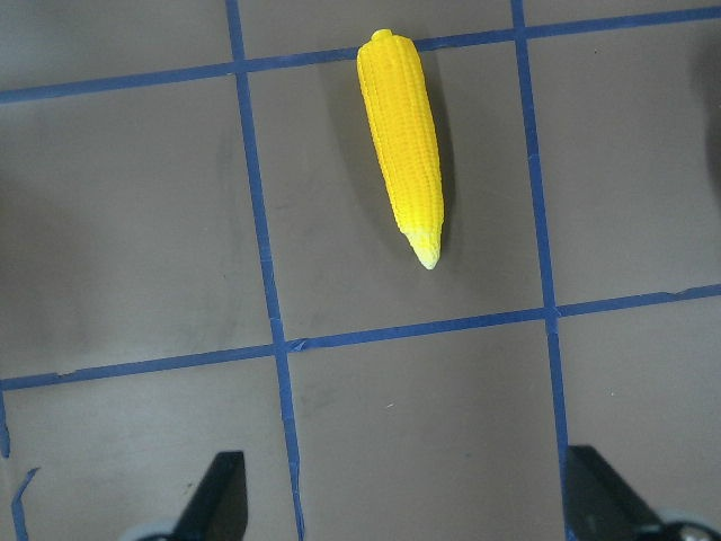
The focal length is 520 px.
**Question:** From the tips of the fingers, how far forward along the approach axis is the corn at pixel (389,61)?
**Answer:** 245 mm.

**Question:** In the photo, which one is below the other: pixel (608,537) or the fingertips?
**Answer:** Pixel (608,537).

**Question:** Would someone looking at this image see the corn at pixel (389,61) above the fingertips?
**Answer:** Yes.

